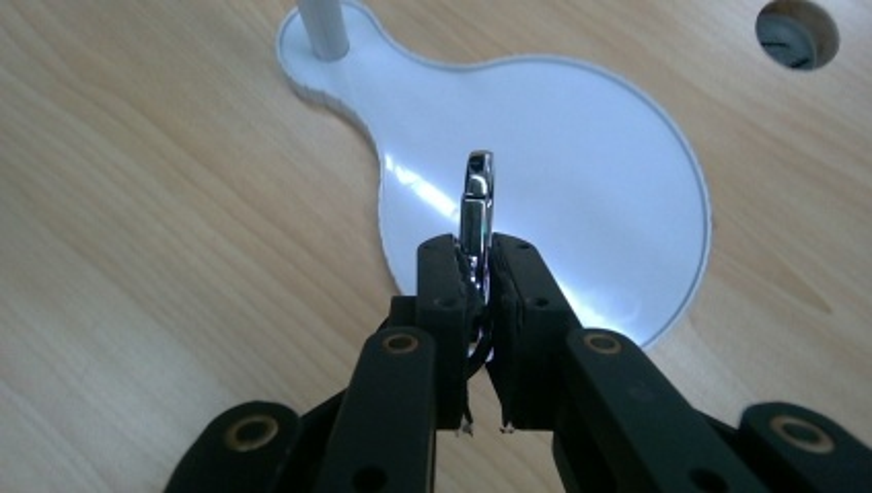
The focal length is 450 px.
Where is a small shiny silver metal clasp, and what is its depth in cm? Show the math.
Position in the image: (476, 200)
Edge pixels: (472, 279), (480, 150)
Size in the image = √((480 − 472)² + (279 − 150)²) = 129 px
True size ≈ 2.8 cm
Distance = focal length × true size / size in the image = 450 × 2.8 / 129 = 9.8 cm
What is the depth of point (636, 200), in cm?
22.7
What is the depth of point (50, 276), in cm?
22.7
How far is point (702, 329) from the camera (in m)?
0.23
